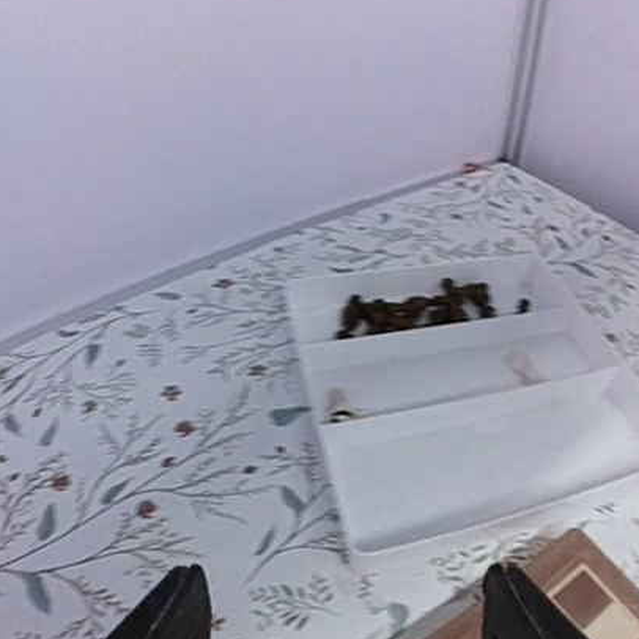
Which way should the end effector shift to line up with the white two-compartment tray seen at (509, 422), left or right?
right

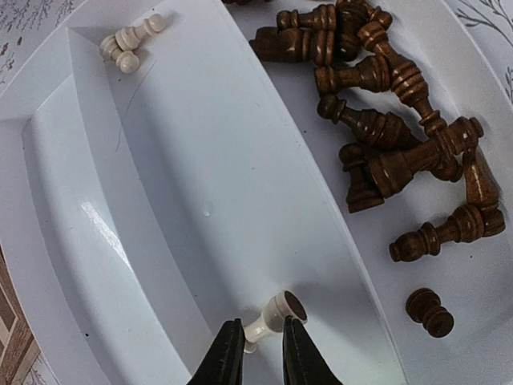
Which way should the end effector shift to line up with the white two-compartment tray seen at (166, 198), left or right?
left

